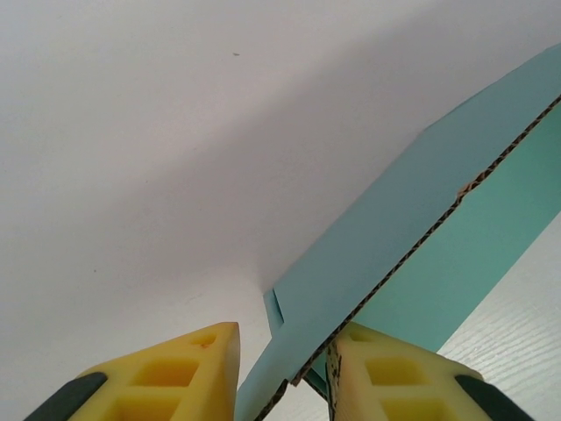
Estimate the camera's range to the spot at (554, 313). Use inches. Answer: Roughly 8 inches.
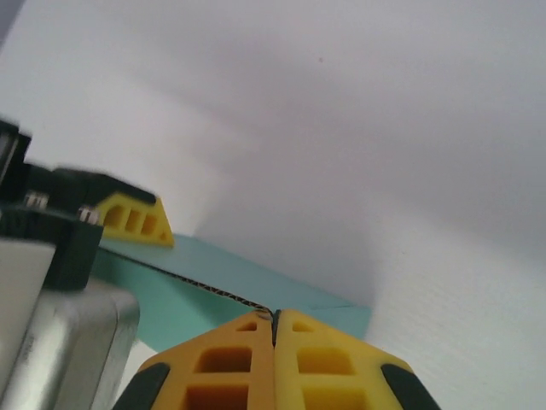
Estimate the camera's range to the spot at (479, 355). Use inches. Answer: Roughly 7 inches.
